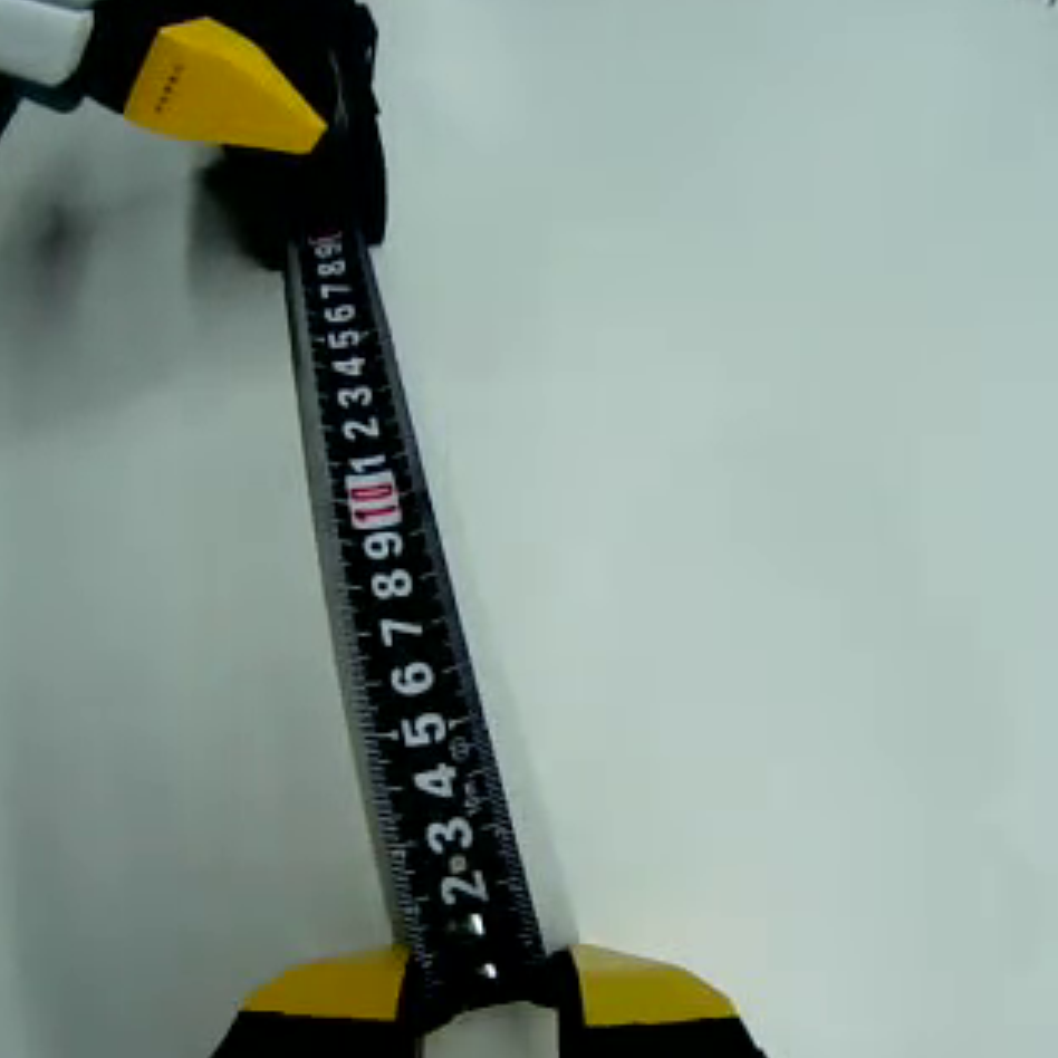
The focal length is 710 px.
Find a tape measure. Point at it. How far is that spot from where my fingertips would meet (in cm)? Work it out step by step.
Where the fingertips would meet: at (495, 943), depth: about 12.5 cm
Tape measure: at (440, 828), depth: about 12.4 cm
Forward = object depth - fingertip depth = 12.4 - 12.5 = -0.1 cm
Right of the fingertips: about -1.0 cm
Down from the fingertips: about -2.4 cm
Straight-line distance = sqrt(forward^2 + right^2 + down^2) = sqrt((-0.1)^2 + (-1.0)^2 + (-2.4)^2) = 2.6 cm
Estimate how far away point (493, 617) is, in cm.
15.1
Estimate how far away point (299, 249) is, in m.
0.18
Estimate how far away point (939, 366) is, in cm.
17.1
